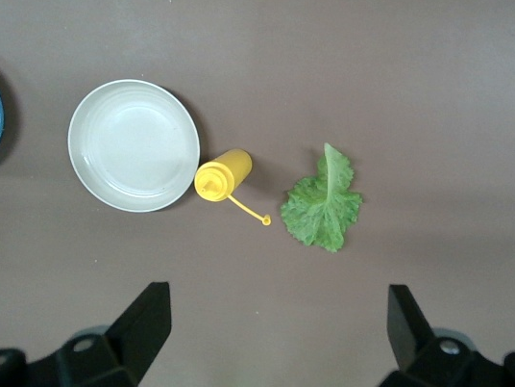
**Does the ray from the fingers go within 1.8 inches of the green lettuce leaf at (x=318, y=213)? Answer in JSON.**
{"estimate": false}

**Left/right offset of the yellow squeeze bottle at (x=222, y=174) with respect to the end effector (inches)? Answer in JSON. Positive means right.**
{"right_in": -3.3}

**What is the depth gap between the gripper fingertips and the green lettuce leaf at (x=318, y=213), along the approach direction only (inches)? Answer in JSON.**
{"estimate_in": 15.5}

**what is distance of the yellow squeeze bottle at (x=222, y=174) to the camera
Give it in inches. Answer in JSON.**
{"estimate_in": 16.8}

